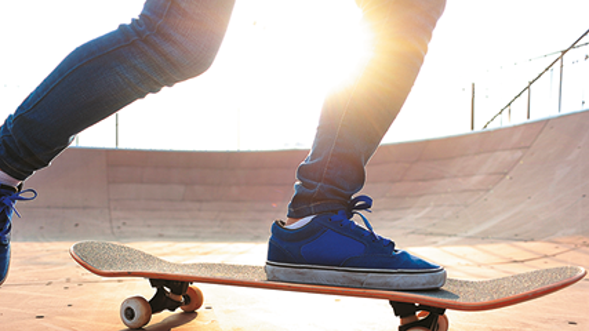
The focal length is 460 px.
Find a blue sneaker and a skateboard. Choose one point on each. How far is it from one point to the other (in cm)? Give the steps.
Blue sneaker: at (345, 255), depth ≈ 66.3 cm
Skateboard: at (406, 304), depth ≈ 65.7 cm
Difference in the image plane ≈ 11.0 cm
Depth difference = 66.3 - 65.7 = 0.6 cm
Distance = sqrt(difference in the image plane^2 + depth difference^2) = sqrt(11.0^2 + 0.6^2) = 11.0 cm
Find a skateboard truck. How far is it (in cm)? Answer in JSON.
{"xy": [160, 302], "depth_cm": 79.4}
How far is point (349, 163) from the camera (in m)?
0.691
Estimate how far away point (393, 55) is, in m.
0.669
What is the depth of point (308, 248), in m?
0.679
